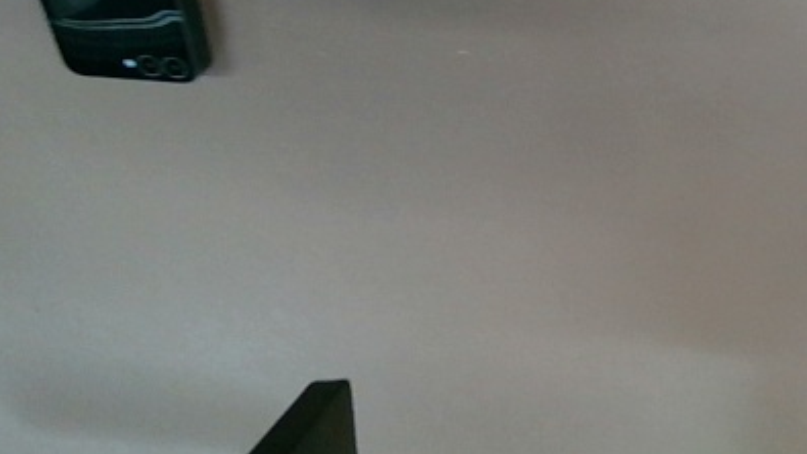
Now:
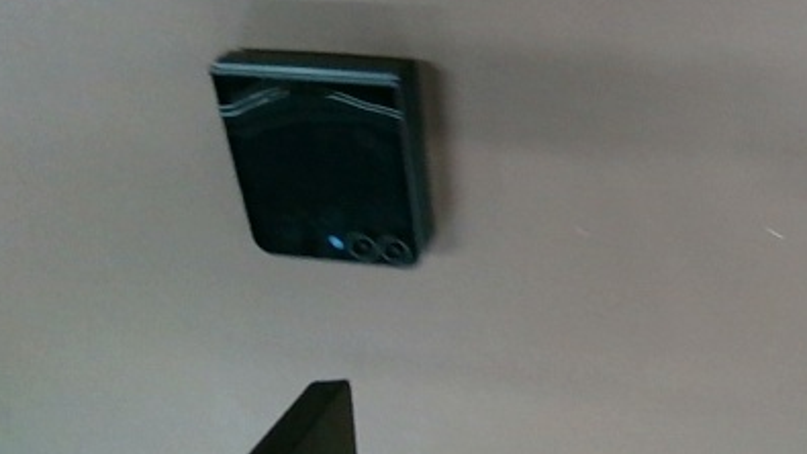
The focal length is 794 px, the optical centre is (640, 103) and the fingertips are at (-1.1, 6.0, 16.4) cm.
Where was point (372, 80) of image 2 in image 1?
out of view
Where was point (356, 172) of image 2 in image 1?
[137, 4]
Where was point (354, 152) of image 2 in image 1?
out of view
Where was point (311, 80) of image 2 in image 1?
out of view
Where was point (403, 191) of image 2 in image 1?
[175, 19]
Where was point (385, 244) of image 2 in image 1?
[166, 63]
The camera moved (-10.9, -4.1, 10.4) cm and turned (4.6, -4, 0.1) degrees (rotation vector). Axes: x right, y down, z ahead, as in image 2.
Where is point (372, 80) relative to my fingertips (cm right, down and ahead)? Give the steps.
In image 1: out of view, so can't triangulate
Estimated depth: about 27.0 cm
Right of the camera = (x - centre x) * depth / focal length = (372 - 640) * 27.0 / 794 = -9.1 cm
Down from the camera = (y - centre y) * depth / focal length = (80 - 103) * 27.0 / 794 = -0.8 cm
From the fingertips = (right, down, depth) - fingertips = (-9.1, -0.8, 27.0) - (-1.1, 6.0, 16.4) = (-8.0, -6.8, 10.6) cm
Between the fingers? no
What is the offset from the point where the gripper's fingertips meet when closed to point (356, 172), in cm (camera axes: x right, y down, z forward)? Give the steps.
In image 1: (137, 4)
Lens distortion: small
Without the rotation = (137, 4) rotated by (-4.6, 4, -0.1) degrees = (214, 72)
Shift in x = 214 - 356 = -142 px
Pixels from centre = 214 - 640 = -426 px
Depth = (focal length * move right - pixels from centre * move ahead) / shift = (794 * (-10.9) - (-426) * 10.4) / (-142) = (-8654.6 - (-4430.4)) / (-142) = -4224.2 / (-142) = 29.7 cm
Right of the camera = (x - centre x) * depth / focal length = (356 - 640) * 29.7 / 794 = -10.6 cm
Down from the camera = (y - centre y) * depth / focal length = (172 - 103) * 29.7 / 794 = 2.6 cm
From the fingertips = (right, down, depth) - fingertips = (-10.6, 2.6, 29.7) - (-1.1, 6.0, 16.4) = (-9.5, -3.4, 13.3) cm
Between the fingers? no
